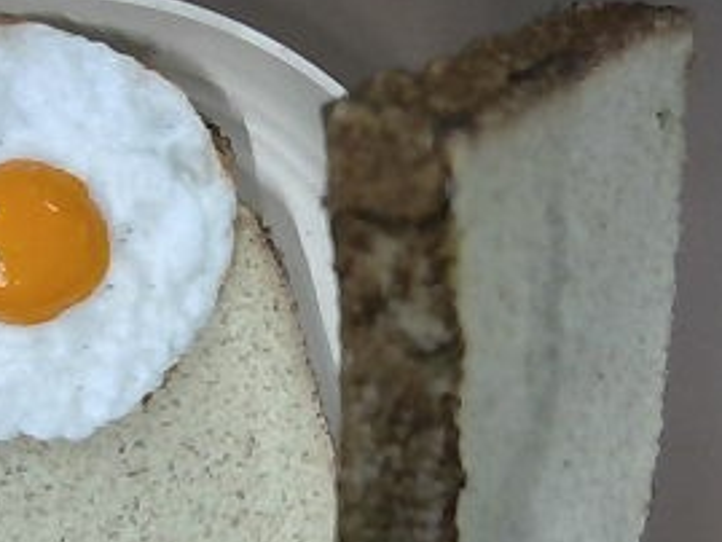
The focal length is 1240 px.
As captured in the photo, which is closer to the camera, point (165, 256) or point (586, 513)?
point (586, 513)

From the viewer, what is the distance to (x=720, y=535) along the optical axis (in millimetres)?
349

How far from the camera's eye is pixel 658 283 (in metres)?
0.20

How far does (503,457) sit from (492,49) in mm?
55

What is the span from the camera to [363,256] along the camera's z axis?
0.14 m

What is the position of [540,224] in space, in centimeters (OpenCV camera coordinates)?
(2.3, -0.6, 16.2)

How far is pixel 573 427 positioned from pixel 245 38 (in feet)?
0.41

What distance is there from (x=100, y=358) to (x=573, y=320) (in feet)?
0.43

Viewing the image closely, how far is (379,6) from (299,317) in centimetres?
7.9

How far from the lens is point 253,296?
0.29 meters

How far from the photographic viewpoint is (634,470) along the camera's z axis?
0.21 metres

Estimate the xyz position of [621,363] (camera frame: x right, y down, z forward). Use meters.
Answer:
(0.041, 0.015, 0.196)

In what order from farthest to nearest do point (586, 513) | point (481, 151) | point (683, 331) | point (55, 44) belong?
1. point (683, 331)
2. point (55, 44)
3. point (586, 513)
4. point (481, 151)

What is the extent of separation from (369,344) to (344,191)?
19mm

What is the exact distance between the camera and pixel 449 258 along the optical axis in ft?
0.47

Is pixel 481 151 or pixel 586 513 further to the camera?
pixel 586 513

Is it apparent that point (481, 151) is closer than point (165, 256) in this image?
Yes

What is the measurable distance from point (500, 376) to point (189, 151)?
0.436ft

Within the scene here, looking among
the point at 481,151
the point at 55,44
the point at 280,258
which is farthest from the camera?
the point at 280,258

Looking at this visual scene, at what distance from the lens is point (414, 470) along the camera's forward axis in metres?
0.15

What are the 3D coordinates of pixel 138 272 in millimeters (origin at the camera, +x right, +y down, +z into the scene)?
(-49, 0, 272)

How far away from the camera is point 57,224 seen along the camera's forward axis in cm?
26.2

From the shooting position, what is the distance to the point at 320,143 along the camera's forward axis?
29.0 cm
